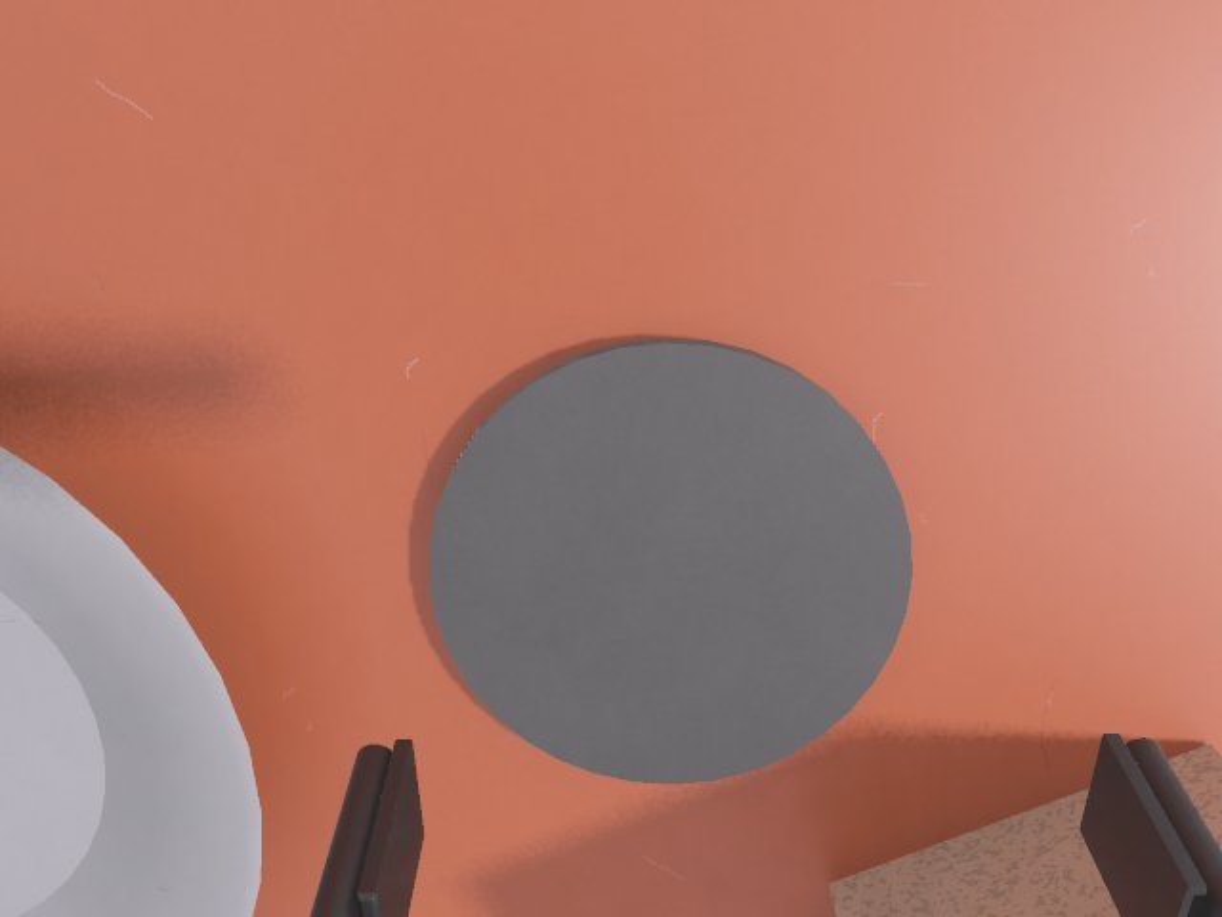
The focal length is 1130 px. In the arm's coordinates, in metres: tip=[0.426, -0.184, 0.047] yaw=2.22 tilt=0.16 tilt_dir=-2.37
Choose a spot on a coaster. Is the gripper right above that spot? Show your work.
Coaster: at (671, 562)
Spot straight below the gripper: (703, 460)
Error right in the picture ≈ -0.005 m
Error up in the picture ≈ -0.019 m
Picture right, in the arm's axes = (cos(yaw), sin(yaw)) = (cos(2.22), sin(2.22)) = (-0.605, 0.797)
Picture up, in the arm's axes = (-sin(yaw), cos(yaw)) = (-0.797, -0.605)
Move = error right * picture right + error up * picture up = -0.005 * (-0.605, 0.797) + (-0.019) * (-0.797, -0.605) = (0.018, 0.008) m
Goal = tip + move = (0.426, -0.184) + (0.018, 0.008) = (0.444, -0.176) m
Length of the move = sqrt(0.018^2 + 0.008^2) = 0.01970 m
Lined up (within 0.02 m)? 0.01970 < 0.02, so yes
